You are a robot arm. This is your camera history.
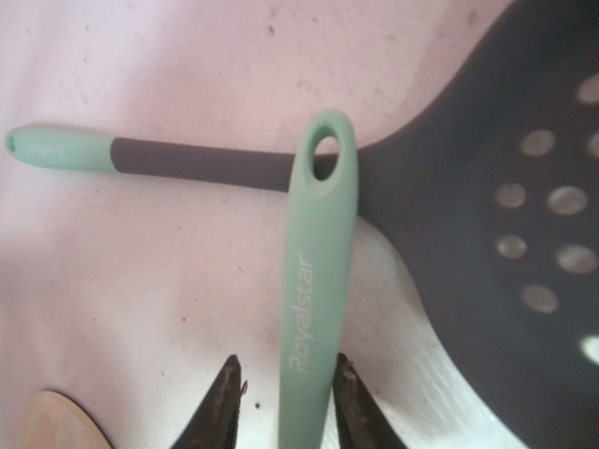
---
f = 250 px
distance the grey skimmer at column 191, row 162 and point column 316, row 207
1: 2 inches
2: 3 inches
2
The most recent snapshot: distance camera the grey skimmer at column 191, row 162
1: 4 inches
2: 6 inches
1
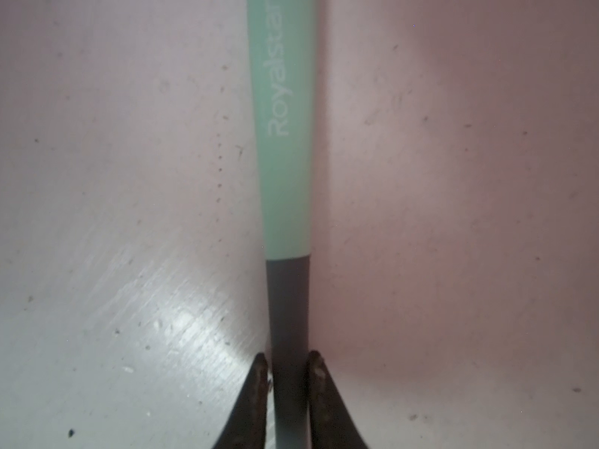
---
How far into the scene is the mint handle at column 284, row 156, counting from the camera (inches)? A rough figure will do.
3 inches
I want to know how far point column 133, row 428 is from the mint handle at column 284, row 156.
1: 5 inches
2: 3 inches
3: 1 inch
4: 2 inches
1
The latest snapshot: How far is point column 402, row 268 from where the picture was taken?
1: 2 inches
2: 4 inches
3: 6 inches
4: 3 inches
2
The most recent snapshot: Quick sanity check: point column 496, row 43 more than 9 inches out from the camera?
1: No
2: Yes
1
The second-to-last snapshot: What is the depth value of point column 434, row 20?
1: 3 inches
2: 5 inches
1
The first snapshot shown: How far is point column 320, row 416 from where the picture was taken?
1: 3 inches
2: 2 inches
1
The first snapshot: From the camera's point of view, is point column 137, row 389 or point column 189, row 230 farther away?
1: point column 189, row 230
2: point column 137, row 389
2
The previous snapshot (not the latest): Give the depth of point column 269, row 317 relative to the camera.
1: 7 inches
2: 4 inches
2
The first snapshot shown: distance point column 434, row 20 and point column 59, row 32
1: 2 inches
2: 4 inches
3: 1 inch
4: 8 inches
4
